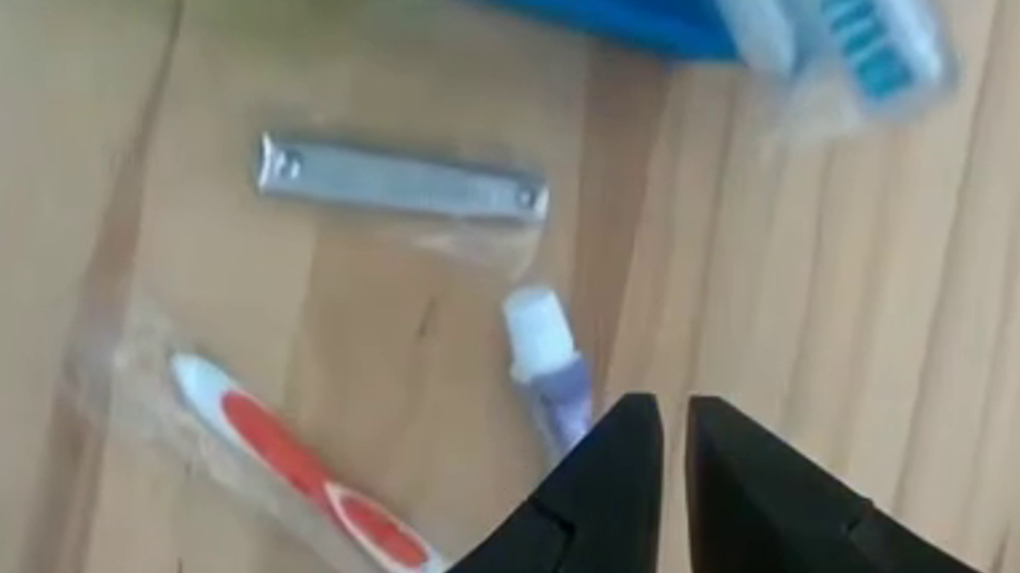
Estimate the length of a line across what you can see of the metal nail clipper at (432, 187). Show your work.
Physical size ≈ 7.9 cm
Edges: (257, 161), (543, 204)
Apparent size = √((543 − 257)² + (204 − 161)²) = 289 px
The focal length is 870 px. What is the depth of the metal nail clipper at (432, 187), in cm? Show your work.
Distance = focal length × physical size / apparent size = 870 × 7.9 / 289 = 23.8 cm
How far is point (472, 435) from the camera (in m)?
0.257
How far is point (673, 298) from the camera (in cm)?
27.5
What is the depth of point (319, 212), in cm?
24.2
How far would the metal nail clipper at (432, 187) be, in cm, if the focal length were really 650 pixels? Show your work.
Distance = focal length × physical size / apparent size = 650 × 7.9 / 289 = 17.8 cm
